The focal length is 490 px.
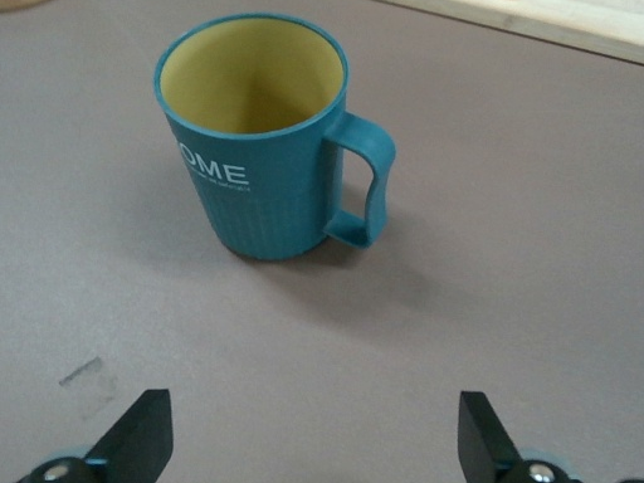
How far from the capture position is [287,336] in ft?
0.802

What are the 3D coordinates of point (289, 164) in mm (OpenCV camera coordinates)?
(-13, -32, 204)

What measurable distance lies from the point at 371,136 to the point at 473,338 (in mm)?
113

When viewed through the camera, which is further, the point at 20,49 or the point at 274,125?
the point at 20,49

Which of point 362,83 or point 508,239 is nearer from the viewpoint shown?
point 508,239

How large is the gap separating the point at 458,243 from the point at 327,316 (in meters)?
0.085

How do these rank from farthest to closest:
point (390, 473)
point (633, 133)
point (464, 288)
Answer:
point (633, 133), point (464, 288), point (390, 473)

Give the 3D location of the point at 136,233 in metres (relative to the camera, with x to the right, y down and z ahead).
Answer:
(-0.105, -0.005, 0.281)

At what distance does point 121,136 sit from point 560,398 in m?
0.299

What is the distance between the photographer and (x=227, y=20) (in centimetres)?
23.0

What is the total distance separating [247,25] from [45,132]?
0.578 ft

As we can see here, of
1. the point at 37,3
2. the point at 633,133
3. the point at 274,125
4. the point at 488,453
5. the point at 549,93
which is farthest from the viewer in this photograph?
the point at 37,3

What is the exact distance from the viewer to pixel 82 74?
359mm

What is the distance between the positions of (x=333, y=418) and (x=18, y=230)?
208 millimetres

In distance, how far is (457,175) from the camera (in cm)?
29.8

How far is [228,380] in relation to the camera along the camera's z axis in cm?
23.3

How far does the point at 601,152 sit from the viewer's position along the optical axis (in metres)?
0.305

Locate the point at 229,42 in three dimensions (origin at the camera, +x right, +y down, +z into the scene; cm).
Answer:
(-4.5, -9.7, 23.7)

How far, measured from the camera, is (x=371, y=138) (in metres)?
0.204

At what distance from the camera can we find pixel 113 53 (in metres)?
0.372

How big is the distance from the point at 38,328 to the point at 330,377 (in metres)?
0.149

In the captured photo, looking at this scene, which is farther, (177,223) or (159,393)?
(177,223)

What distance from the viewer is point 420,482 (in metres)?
0.206
